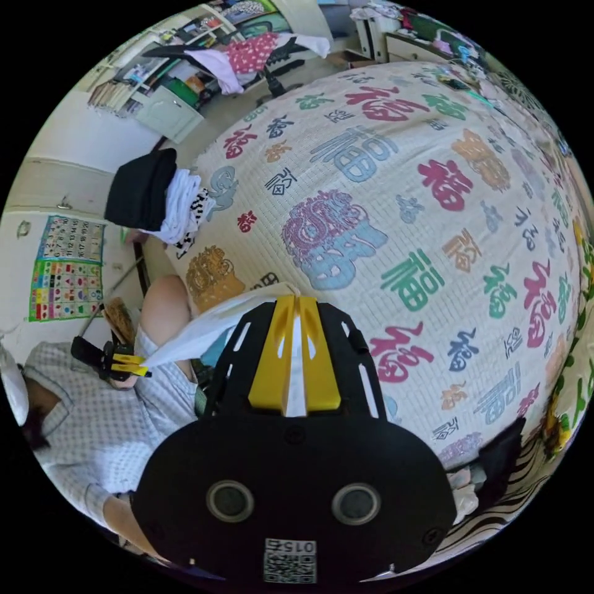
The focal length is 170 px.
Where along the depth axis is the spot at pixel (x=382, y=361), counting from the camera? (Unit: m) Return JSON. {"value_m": 0.242}
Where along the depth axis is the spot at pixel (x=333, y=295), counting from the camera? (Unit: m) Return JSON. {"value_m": 0.263}
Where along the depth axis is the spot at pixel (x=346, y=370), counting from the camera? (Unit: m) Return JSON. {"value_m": 0.070}
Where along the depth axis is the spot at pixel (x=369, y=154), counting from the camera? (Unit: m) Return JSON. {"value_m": 0.219}
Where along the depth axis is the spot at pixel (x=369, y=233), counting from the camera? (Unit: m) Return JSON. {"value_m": 0.241}
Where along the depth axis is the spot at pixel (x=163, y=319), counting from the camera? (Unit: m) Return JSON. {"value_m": 0.357}
